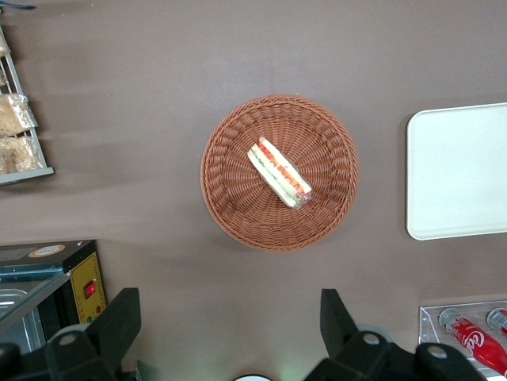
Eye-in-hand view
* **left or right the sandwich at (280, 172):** right
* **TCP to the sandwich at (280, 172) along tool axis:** 14.9 in
